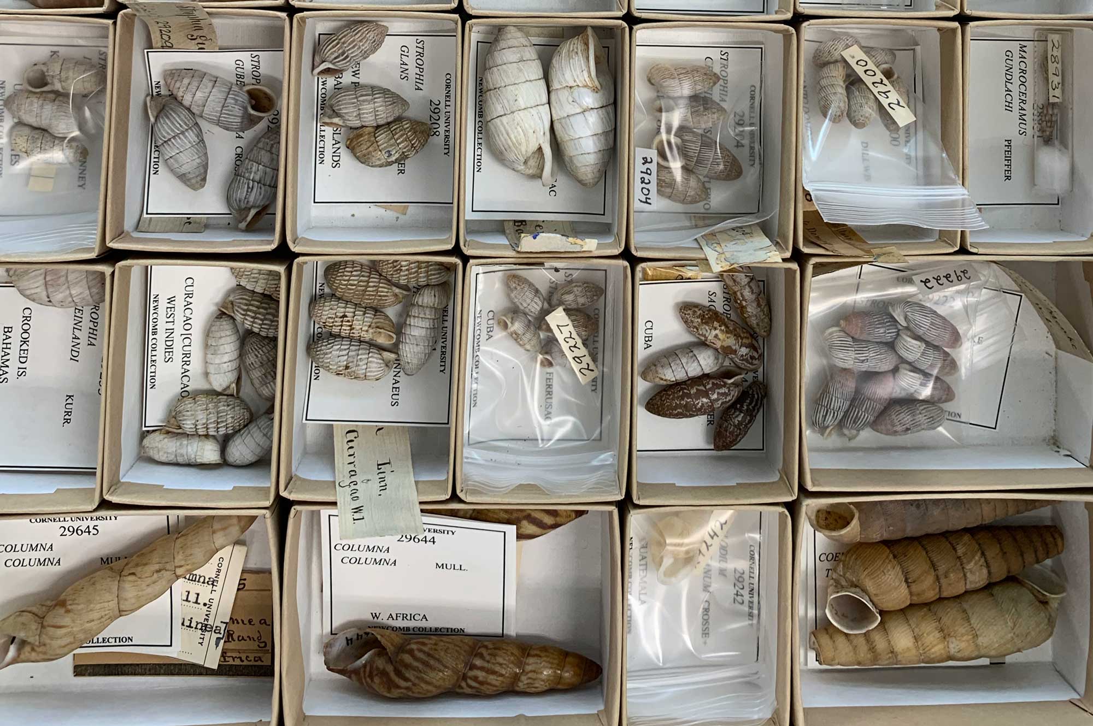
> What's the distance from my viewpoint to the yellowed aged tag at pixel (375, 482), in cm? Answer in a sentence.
The yellowed aged tag at pixel (375, 482) has a depth from the camera of 26.2 centimetres.
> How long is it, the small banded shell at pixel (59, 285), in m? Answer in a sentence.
In real life, the small banded shell at pixel (59, 285) is about 0.030 metres long.
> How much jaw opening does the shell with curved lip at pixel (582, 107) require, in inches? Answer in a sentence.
The shell with curved lip at pixel (582, 107) is approximately 0.8 inches in width.
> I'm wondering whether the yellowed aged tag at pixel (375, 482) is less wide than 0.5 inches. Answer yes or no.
no
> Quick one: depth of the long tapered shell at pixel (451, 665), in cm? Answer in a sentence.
The range from the camera to the long tapered shell at pixel (451, 665) is 27.2 centimetres.
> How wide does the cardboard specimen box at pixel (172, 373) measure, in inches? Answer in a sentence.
For the cardboard specimen box at pixel (172, 373), the width is 2.2 inches.
